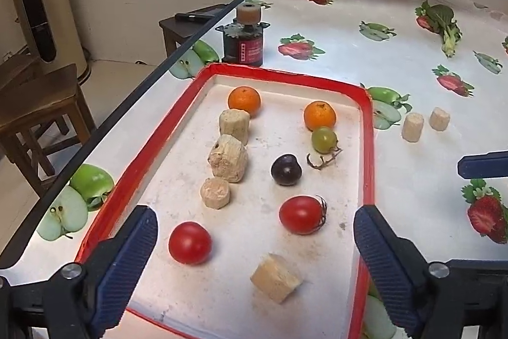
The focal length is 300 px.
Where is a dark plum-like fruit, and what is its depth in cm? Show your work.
Position in the image: (284, 170)
Opposite edges: (278, 157), (293, 184)
Size in pixels = √((293 − 278)² + (184 − 157)²) = 31 px
Actual size ≈ 2.8 cm
Depth = focal length × actual size ÷ size in pixels = 300 × 2.8 ÷ 31 = 27.1 cm
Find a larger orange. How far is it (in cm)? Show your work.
Position in the image: (317, 115)
Opposite edges: (303, 117), (335, 112)
Size in pixels = √((335 − 303)² + (117 − 112)²) = 32 px
Actual size ≈ 3.5 cm
Depth = focal length × actual size ÷ size in pixels = 300 × 3.5 ÷ 32 = 32.8 cm
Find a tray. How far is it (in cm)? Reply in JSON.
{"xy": [211, 303], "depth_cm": 19.1}
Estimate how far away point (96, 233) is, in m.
0.20
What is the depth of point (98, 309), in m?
0.06
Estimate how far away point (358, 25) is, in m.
0.57
